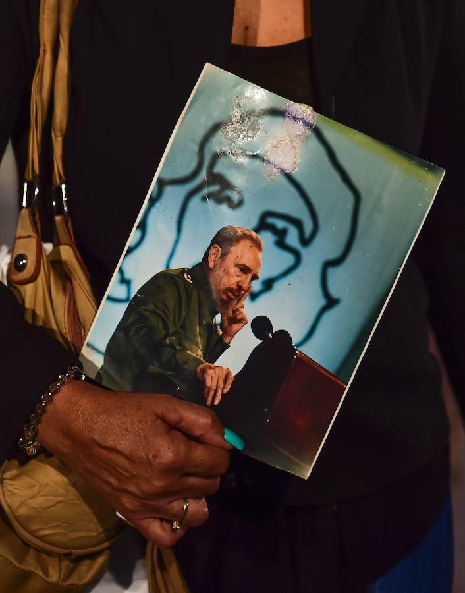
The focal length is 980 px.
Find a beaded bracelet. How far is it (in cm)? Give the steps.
Location: (40, 408)
Endpoints: (21, 449), (72, 366)
Size in the image = sqrt((72 - 21)^2 + (449 - 366)^2) = 97 px
Actual size: about 6.0 cm
Distance = focal length * actual size / size in the image = 980 * 6.0 / 97 = 60.6 cm
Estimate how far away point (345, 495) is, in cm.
70.4
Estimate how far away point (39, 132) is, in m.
0.628
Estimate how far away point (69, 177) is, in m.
0.644
